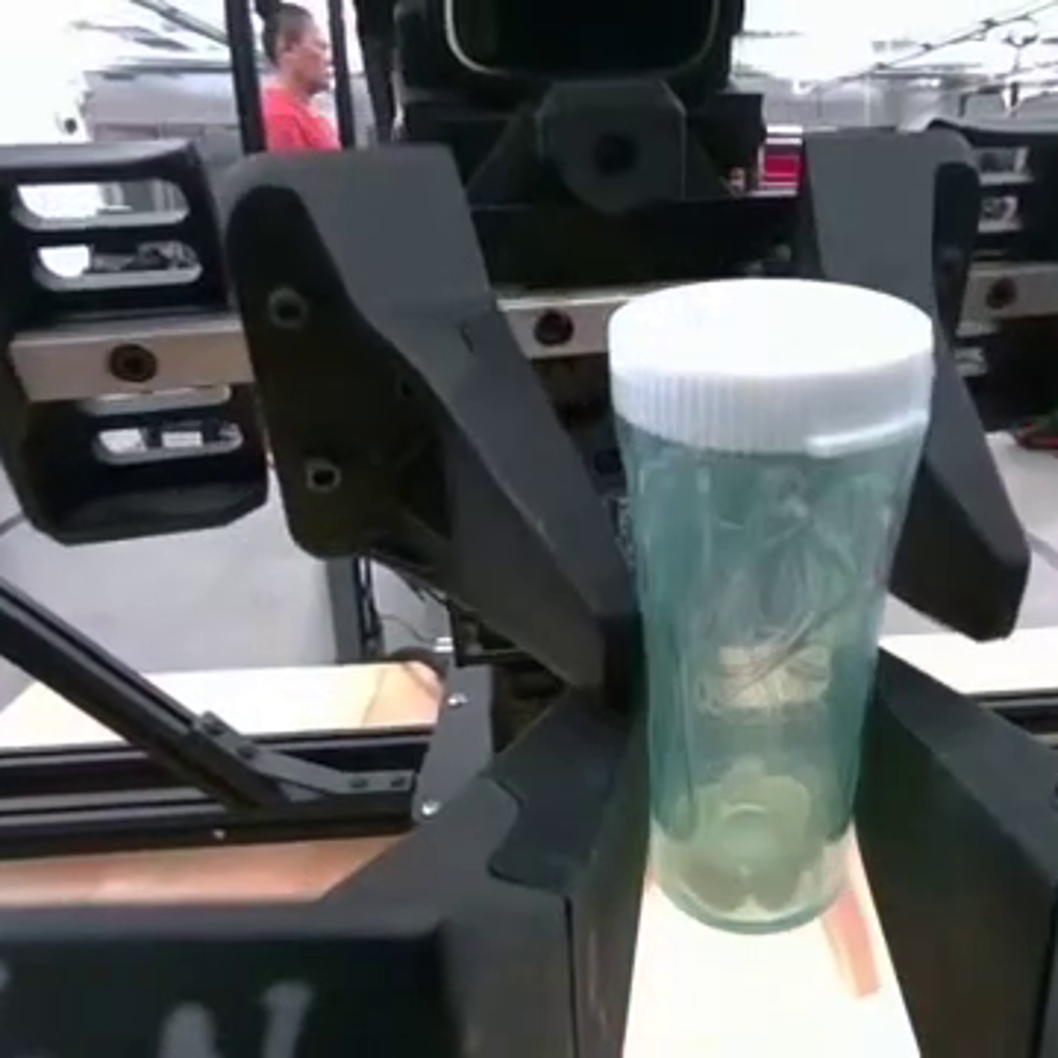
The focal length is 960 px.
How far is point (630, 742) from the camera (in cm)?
8.1
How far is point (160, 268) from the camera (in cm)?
13.8
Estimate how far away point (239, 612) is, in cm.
258.1
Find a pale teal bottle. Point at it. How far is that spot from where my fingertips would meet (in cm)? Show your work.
Where the fingertips would meet: pixel (765, 694), depth ≈ 10.9 cm
Pale teal bottle: pixel (774, 368), depth ≈ 7.2 cm
Ahead = object depth - fingertip depth = 7.2 - 10.9 = -3.7 cm
Right of the fingertips ≈ -0.3 cm
Down from the fingertips ≈ -3.1 cm
Total distance = √(ahead² + right² + down²) = √((-3.7)² + (-0.3)² + (-3.1)²) = 4.8 cm
